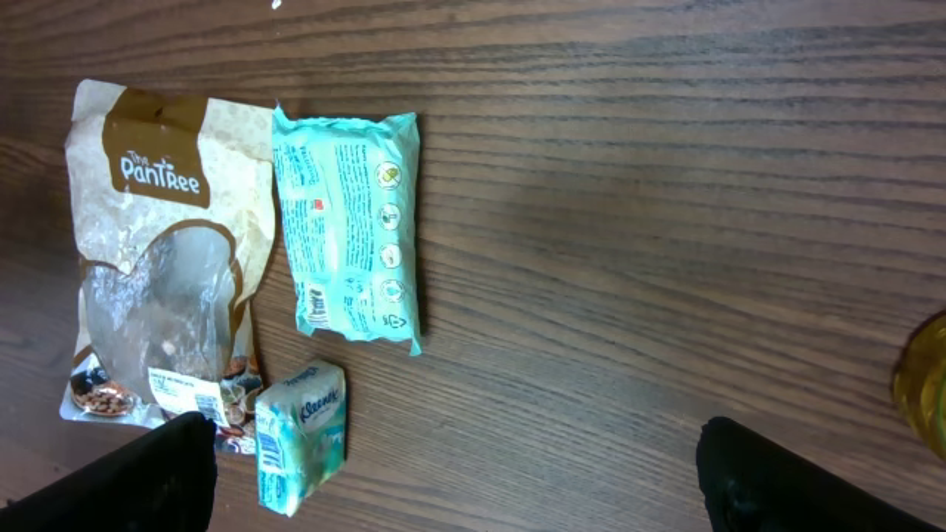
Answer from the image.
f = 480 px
Distance from the jaw tips to the bag at (163, 235) along the approach axis? Roughly is fine.
20 centimetres.
How much do the fingers need to go left or right to get in line with the bag at (163, 235)? Roughly is fine.
19 centimetres left to line up with the bag at (163, 235).
